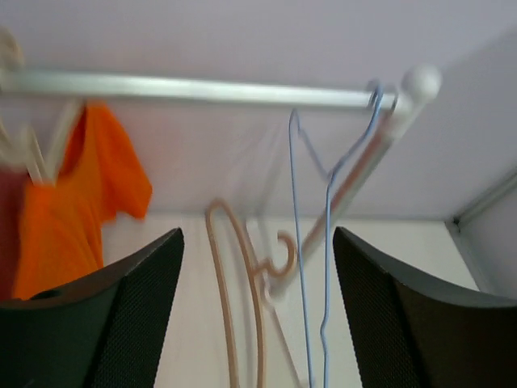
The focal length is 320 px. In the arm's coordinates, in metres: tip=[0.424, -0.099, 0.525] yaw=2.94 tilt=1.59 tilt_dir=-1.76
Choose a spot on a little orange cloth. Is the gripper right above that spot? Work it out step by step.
Little orange cloth: at (102, 181)
Where the gripper would land: below the image
Error right in the image ≈ -0.192 m
Error up in the image ≈ 0.249 m
Image right, in the arm's axes = (cos(yaw), sin(yaw)) = (cos(2.94), sin(2.94)) = (-0.980, 0.200)
Image up, in the arm's axes = (-sin(yaw), cos(yaw)) = (-0.200, -0.980)
Move = error right × image right + error up × image up = -0.192 × (-0.980, 0.200) + 0.249 × (-0.200, -0.980) = (0.138, -0.282) m
Goal = tip + move = (0.424, -0.099) + (0.138, -0.282) = (0.562, -0.381) m
Length of the move = √(0.138² + (-0.282)²) = 0.314 m
Lined up (within 0.02 m)? 0.314 ≥ 0.02, so no
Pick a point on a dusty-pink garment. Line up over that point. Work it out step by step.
Dusty-pink garment: at (8, 226)
Where the gripper would land: below the image
Error right in the image ≈ -0.227 m
Error up in the image ≈ 0.104 m
Image right, in the arm's axes = (cos(yaw), sin(yaw)) = (cos(2.94), sin(2.94)) = (-0.980, 0.200)
Image up, in the arm's axes = (-sin(yaw), cos(yaw)) = (-0.200, -0.980)
Move = error right × image right + error up × image up = -0.227 × (-0.980, 0.200) + 0.104 × (-0.200, -0.980) = (0.202, -0.147) m
Goal = tip + move = (0.424, -0.099) + (0.202, -0.147) = (0.626, -0.246) m
Length of the move = √(0.202² + (-0.147)²) = 0.250 m
Lined up before the move (within 0.02 m)? 0.250 ≥ 0.02, so no
